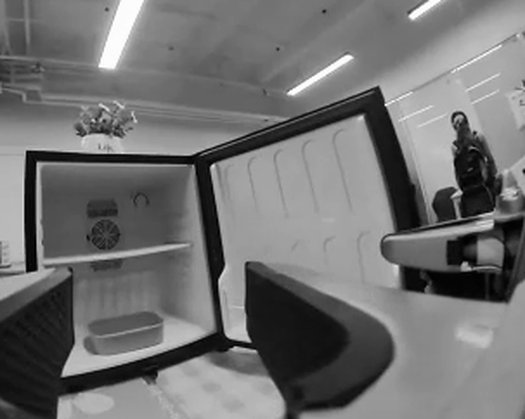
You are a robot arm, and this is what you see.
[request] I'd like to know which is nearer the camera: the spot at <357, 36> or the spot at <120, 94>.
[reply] the spot at <120, 94>
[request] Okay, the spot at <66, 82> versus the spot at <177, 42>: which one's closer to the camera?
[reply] the spot at <66, 82>
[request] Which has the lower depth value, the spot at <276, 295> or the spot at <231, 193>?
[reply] the spot at <276, 295>
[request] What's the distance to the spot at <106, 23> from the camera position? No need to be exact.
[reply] 222 cm
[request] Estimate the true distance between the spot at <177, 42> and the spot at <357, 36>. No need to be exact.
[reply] 322 cm
